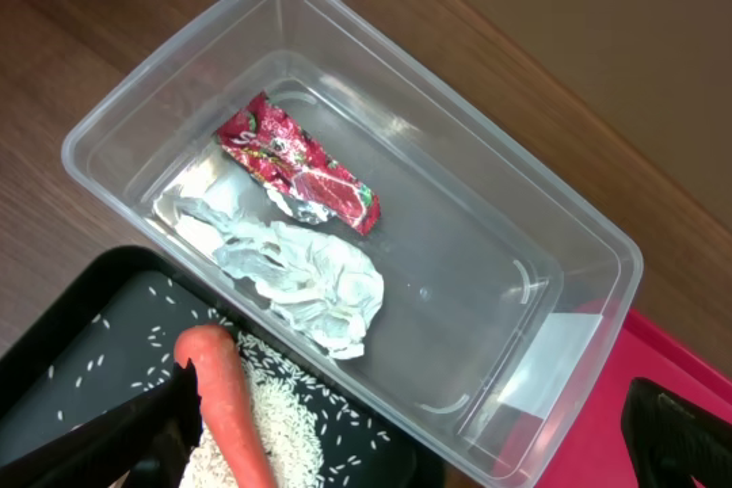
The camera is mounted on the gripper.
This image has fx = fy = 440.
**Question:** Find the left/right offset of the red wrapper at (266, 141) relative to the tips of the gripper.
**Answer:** 115 millimetres left

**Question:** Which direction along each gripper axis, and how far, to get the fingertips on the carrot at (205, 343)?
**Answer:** 134 millimetres left, 109 millimetres down, 155 millimetres forward

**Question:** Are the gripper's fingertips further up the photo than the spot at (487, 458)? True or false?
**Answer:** true

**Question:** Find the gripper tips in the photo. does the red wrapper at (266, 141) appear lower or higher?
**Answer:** higher

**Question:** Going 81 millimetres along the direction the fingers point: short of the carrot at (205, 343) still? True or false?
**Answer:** true

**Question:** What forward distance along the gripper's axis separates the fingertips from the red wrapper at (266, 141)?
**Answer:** approx. 274 millimetres

